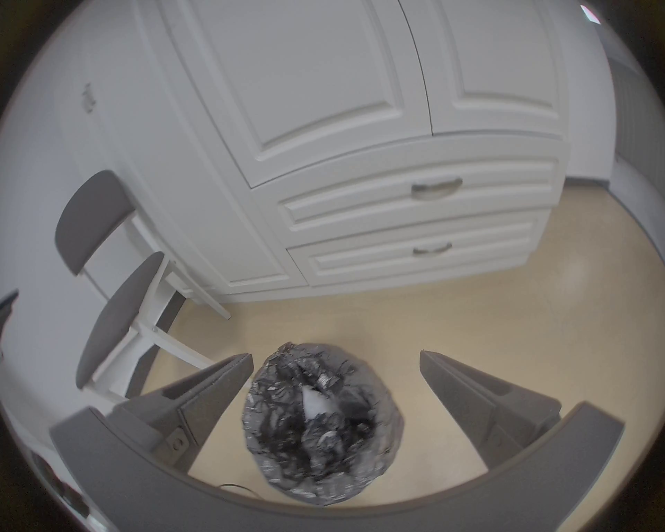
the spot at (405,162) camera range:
299 millimeters
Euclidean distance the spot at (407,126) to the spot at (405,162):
66 millimeters
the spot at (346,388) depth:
234 millimeters
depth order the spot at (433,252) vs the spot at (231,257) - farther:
The spot at (231,257)
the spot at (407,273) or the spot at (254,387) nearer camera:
The spot at (254,387)
